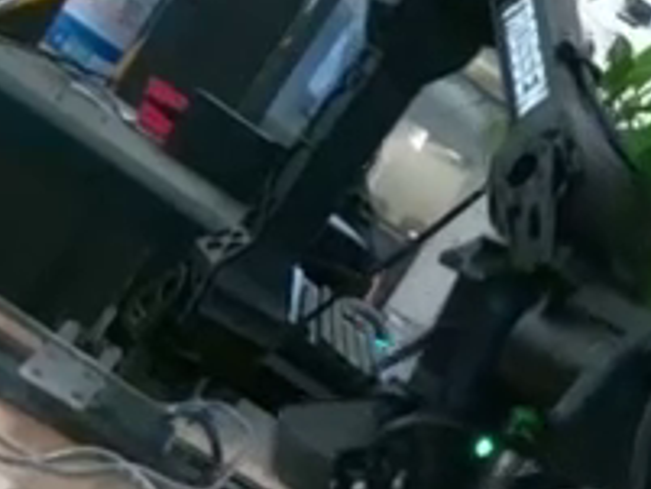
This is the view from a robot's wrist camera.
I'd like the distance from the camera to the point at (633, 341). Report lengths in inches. 16.3
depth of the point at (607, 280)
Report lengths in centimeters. 43.3
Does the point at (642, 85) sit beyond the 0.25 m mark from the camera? Yep.
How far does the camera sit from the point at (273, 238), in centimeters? 67.4
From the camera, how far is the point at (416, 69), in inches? 25.4
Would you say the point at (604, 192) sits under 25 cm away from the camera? Nope.
